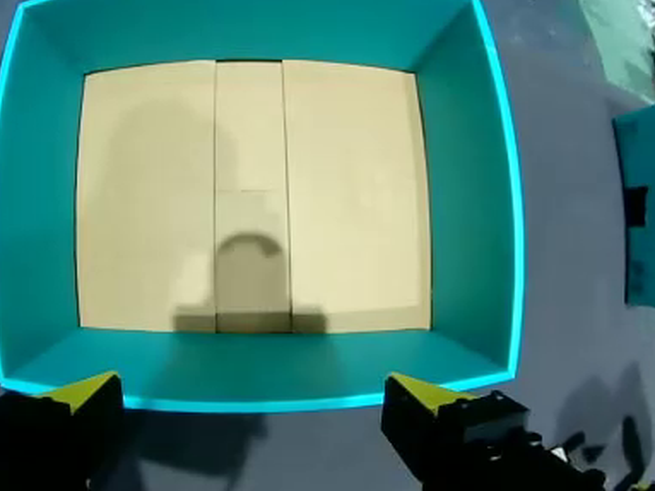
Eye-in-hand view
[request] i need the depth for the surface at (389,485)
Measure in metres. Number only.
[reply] 0.362
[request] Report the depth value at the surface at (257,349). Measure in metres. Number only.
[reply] 0.282
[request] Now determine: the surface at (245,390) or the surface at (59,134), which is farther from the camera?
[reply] surface at (59,134)
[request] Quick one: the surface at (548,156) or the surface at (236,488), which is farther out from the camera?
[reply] surface at (548,156)
